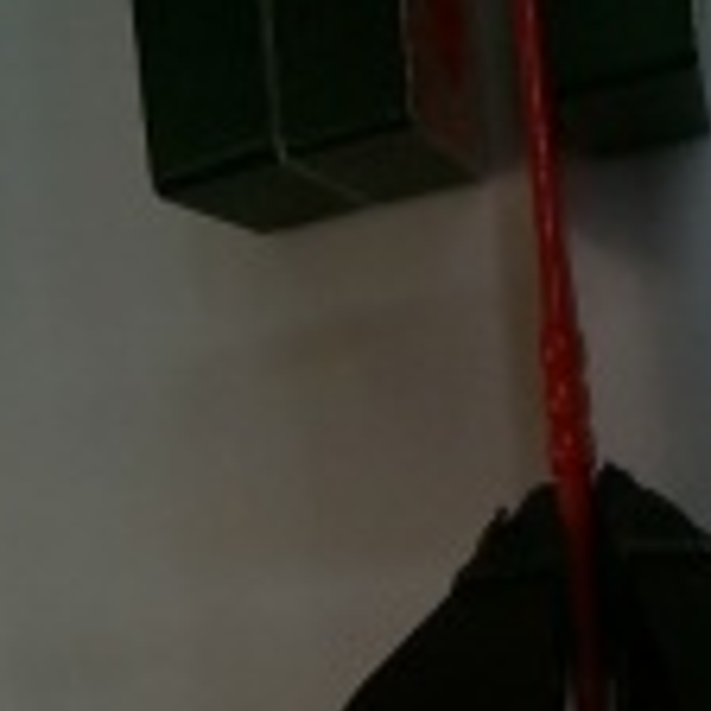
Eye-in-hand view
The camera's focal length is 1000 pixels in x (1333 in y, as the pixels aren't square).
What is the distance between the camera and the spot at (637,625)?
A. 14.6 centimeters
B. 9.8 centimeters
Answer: B
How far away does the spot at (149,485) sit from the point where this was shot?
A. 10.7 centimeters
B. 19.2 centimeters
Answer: B
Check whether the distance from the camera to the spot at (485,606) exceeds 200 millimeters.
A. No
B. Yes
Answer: A
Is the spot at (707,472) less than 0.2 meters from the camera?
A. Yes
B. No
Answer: A
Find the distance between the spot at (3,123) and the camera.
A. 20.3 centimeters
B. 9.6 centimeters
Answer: A
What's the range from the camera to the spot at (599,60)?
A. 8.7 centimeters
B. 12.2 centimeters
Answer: B
